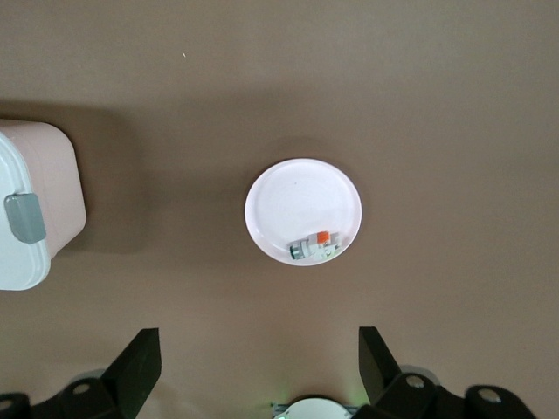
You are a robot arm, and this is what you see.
how far ahead of the gripper tips is the pink plate near (287, 196) along its axis
Roughly is fine.
Counting only the direction the gripper points, the pink plate near (287, 196) is ahead of the jaw tips by 385 mm.
Aligning with the pink plate near (287, 196). Lateral correction? Vertical correction? Roughly is fine.
For a straight-on approach to the pink plate near (287, 196), shift the end effector 25 mm to the right and 38 mm up.
